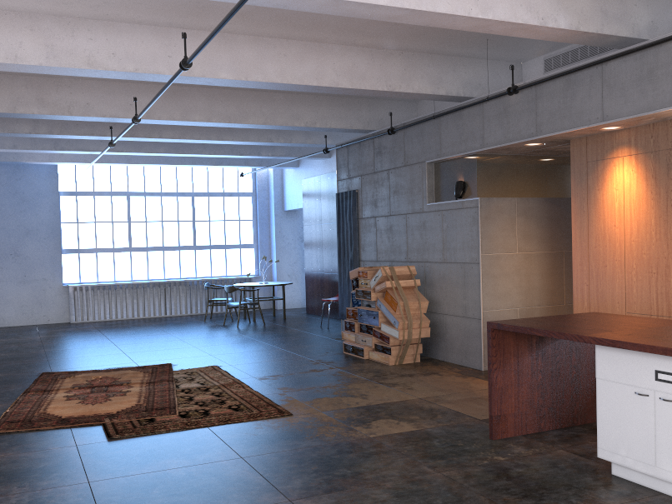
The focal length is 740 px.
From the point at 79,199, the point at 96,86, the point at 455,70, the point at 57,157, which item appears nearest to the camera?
the point at 455,70

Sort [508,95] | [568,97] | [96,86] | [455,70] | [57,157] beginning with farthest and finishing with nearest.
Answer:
1. [57,157]
2. [96,86]
3. [455,70]
4. [508,95]
5. [568,97]

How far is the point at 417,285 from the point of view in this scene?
984 centimetres

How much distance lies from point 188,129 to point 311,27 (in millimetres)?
5195

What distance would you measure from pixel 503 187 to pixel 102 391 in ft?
17.8

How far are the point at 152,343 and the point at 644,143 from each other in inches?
347

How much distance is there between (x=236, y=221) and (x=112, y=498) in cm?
1426

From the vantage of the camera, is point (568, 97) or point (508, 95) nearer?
point (568, 97)

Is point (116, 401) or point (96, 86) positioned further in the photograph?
point (96, 86)

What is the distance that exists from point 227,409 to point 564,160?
555 centimetres

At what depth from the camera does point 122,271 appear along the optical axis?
17827 mm

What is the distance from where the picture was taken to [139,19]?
25.3 ft

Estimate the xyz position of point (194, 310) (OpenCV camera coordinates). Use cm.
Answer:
(-342, 142, 1814)

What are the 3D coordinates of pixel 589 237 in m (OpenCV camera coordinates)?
(2.76, -0.16, 7.92)

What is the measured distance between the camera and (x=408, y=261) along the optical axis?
1070cm

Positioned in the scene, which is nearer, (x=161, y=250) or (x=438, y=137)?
(x=438, y=137)

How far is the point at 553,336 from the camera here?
5.16m

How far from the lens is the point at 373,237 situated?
38.6 ft

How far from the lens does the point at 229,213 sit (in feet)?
61.8

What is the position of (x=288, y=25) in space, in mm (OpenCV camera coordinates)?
(-508, -2414, 7971)

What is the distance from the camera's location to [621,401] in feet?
15.5

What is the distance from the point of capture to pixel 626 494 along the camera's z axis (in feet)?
14.8

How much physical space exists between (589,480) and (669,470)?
0.58 metres
